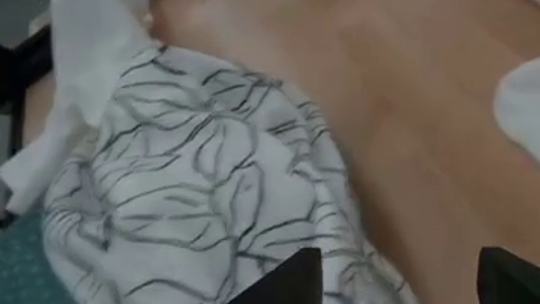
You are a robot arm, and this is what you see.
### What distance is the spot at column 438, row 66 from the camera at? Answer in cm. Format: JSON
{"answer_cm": 34.3}

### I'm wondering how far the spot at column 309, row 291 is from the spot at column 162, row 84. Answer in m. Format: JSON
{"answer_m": 0.207}

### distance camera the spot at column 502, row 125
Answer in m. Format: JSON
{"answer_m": 0.285}

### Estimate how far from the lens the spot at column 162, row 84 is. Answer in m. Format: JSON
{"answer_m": 0.274}

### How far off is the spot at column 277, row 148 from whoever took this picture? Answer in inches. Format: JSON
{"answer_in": 9.1}

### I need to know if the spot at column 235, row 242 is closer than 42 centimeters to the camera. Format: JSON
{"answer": true}

